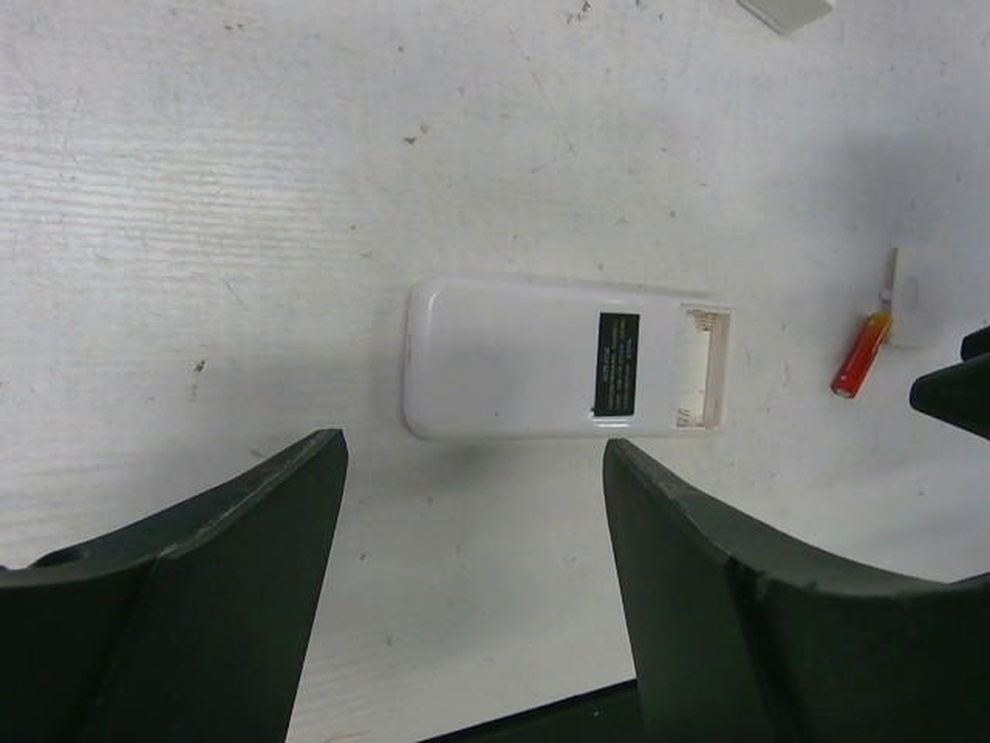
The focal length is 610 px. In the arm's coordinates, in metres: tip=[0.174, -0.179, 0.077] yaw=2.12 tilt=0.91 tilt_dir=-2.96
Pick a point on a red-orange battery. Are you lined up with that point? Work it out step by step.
Red-orange battery: at (854, 370)
Spot straight below the gripper: (409, 421)
Gap right in the picture ≈ 0.215 m
Gap up in the picture ≈ 0.014 m
Picture right, in the arm's axes = (cos(yaw), sin(yaw)) = (cos(2.12), sin(2.12)) = (-0.522, 0.853)
Picture up, in the arm's axes = (-sin(yaw), cos(yaw)) = (-0.853, -0.522)
Move = gap right × picture right + gap up × picture up = 0.215 × (-0.522, 0.853) + 0.014 × (-0.853, -0.522) = (-0.124, 0.176) m
Goal = tip + move = (0.174, -0.179) + (-0.124, 0.176) = (0.050, -0.003) m
Distance to move = √((-0.124)² + 0.176²) = 0.215 m
Lined up (within 0.02 m)? 0.215 ≥ 0.02, so no
